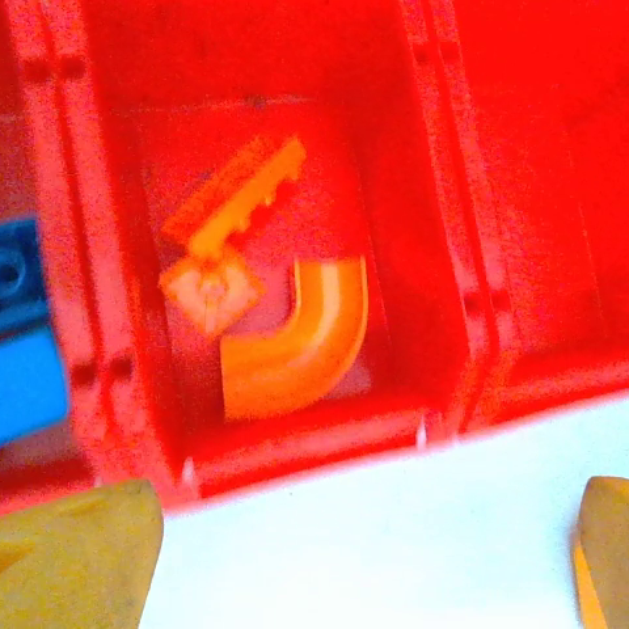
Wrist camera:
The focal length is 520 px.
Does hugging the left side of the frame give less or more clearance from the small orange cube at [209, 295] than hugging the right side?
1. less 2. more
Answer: 1
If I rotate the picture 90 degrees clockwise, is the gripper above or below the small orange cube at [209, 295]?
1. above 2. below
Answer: 2
